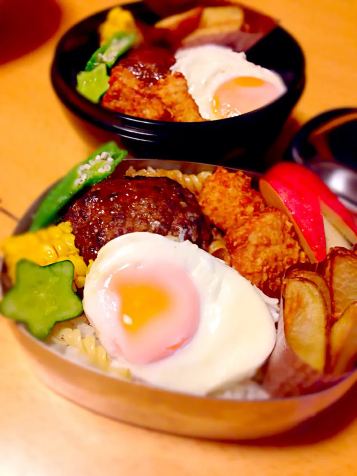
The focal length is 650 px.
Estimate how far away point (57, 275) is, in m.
0.314
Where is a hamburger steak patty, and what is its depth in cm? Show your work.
Pixel: (135, 212)
Edge pixels: (64, 218), (201, 211)
Size in pixels = √((201 - 64)² + (218 - 211)²) = 137 px
Physical size ≈ 7.3 cm
Depth = focal length × physical size / size in pixels = 650 × 7.3 / 137 = 34.6 cm
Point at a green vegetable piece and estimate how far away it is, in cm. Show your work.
Pixel: (78, 183)
Edge pixels: (29, 228), (118, 147)
Size in pixels = √((118 - 29)² + (228 - 147)²) = 120 px
Physical size ≈ 6.7 cm
Depth = focal length × physical size / size in pixels = 650 × 6.7 / 120 = 36.3 cm
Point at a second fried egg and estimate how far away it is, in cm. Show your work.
Pixel: (226, 81)
Edge pixels: (174, 64), (277, 97)
Size in pixels = √((277 - 174)² + (97 - 64)²) = 108 px
Physical size ≈ 7.4 cm
Depth = focal length × physical size / size in pixels = 650 × 7.4 / 108 = 44.5 cm
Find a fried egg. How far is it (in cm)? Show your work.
Pixel: (176, 314)
Edge pixels: (90, 269), (264, 360)
Size in pixels = √((264 - 90)² + (360 - 269)²) = 196 px
Physical size ≈ 9.6 cm
Depth = focal length × physical size / size in pixels = 650 × 9.6 / 196 = 31.8 cm
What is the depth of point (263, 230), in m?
0.345
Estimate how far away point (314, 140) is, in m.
0.460
